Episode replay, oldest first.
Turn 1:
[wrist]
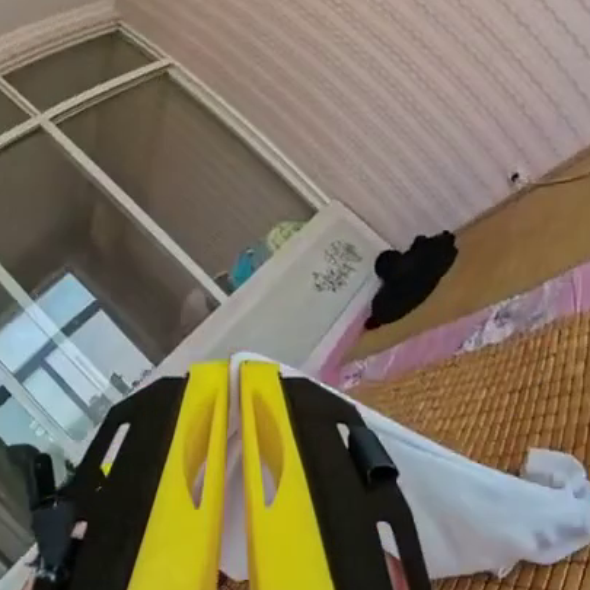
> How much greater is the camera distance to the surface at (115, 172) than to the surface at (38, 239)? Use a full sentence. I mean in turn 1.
The depth gap between the surface at (38, 239) and the farther surface at (115, 172) is 0.31 m.
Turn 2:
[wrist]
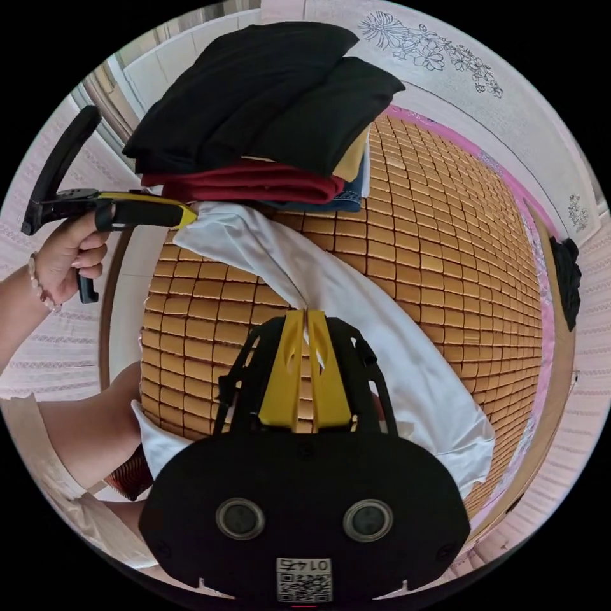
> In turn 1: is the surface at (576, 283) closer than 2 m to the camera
Yes.
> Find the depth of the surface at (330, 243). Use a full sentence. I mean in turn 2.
From the look of it, the surface at (330, 243) is 0.21 m from the camera.
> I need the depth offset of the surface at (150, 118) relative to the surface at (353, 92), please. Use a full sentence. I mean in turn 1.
The range offset of the surface at (150, 118) beyond the surface at (353, 92) is 0.30 m.
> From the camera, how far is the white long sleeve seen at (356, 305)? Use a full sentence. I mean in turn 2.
The white long sleeve seen at (356, 305) lies at roughly 0.19 m from the camera.
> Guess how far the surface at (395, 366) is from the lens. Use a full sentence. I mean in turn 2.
The distance from the camera to the surface at (395, 366) is 0.19 m.
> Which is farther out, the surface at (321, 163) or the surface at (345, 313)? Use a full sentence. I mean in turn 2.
Of the surface at (321, 163) and the surface at (345, 313), the more remote from the camera is the surface at (345, 313).
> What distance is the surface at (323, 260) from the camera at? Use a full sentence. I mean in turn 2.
Looking through the camera, the surface at (323, 260) is about 0.20 m away.
